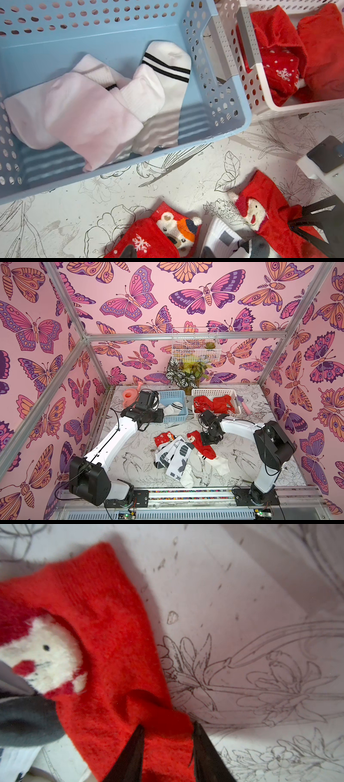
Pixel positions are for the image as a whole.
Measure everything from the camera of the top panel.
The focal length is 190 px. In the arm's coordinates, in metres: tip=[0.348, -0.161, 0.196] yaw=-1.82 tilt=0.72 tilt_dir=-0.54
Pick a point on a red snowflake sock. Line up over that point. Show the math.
Red snowflake sock: pixel (153, 257)
Spot straight below the gripper: (137, 215)
Error right in the picture ≈ 0.018 m
Error up in the picture ≈ -0.044 m
Picture right, in the arm's axes = (cos(yaw), sin(yaw)) = (cos(-1.82), sin(-1.82)) = (-0.247, -0.969)
Picture up, in the arm's axes = (-sin(yaw), cos(yaw)) = (0.969, -0.247)
Move = error right × picture right + error up × picture up = 0.018 × (-0.247, -0.969) + (-0.044) × (0.969, -0.247) = (-0.047, -0.007) m
New position = tip + move = (0.348, -0.161) + (-0.047, -0.007) = (0.301, -0.168) m
Distance to move = √((-0.047)² + (-0.007)²) = 0.048 m
Lined up to begin with (within 0.02 m)? 0.048 ≥ 0.02, so no
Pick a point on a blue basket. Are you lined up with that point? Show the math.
Blue basket: pixel (82, 15)
Spot straight below the gripper: (137, 215)
Error right in the picture ≈ -0.084 m
Error up in the picture ≈ 0.249 m
Picture right, in the arm's axes = (cos(yaw), sin(yaw)) = (cos(-1.82), sin(-1.82)) = (-0.247, -0.969)
Picture up, in the arm's axes = (-sin(yaw), cos(yaw)) = (0.969, -0.247)
Move = error right × picture right + error up × picture up = -0.084 × (-0.247, -0.969) + 0.249 × (0.969, -0.247) = (0.262, 0.020) m
New position = tip + move = (0.348, -0.161) + (0.262, 0.020) = (0.610, -0.141) m
Distance to move = √(0.262² + 0.020²) = 0.263 m
Lined up (within 0.02 m)? 0.263 ≥ 0.02, so no
